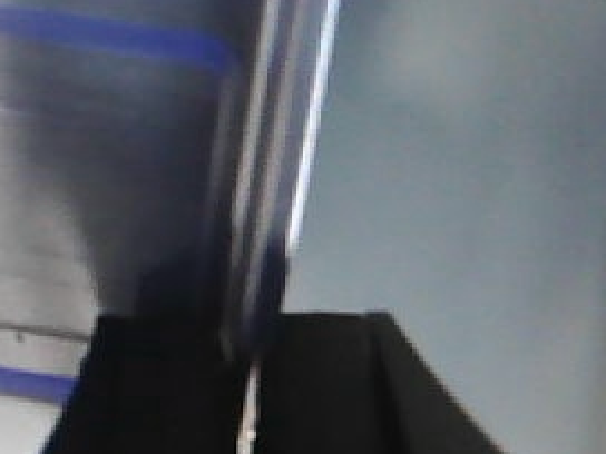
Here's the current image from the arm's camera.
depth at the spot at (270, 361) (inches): 4.1
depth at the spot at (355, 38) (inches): 5.2
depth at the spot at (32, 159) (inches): 5.0
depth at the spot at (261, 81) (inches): 4.7
